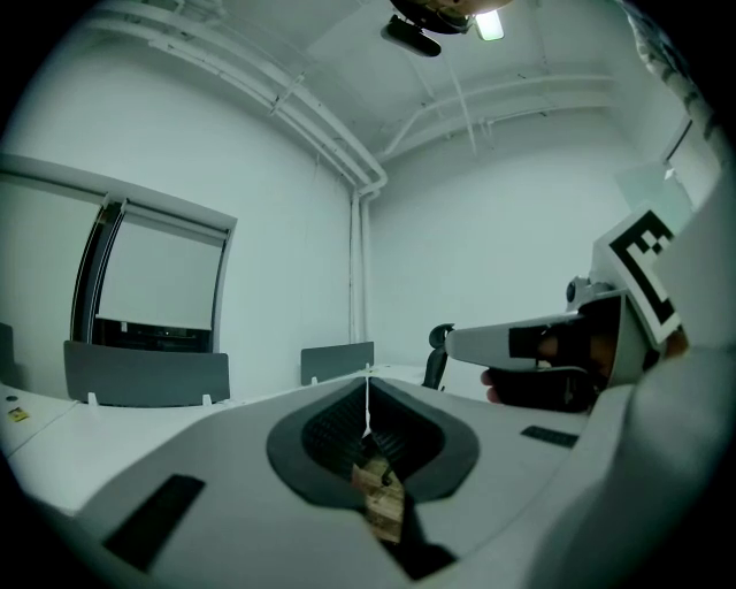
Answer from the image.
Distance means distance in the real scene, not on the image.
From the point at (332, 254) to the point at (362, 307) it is 0.615 m.
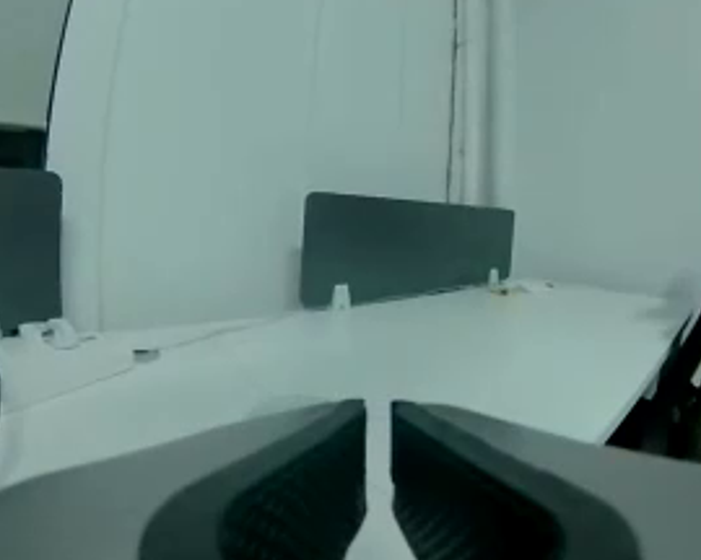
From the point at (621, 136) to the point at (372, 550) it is 1.352 m.
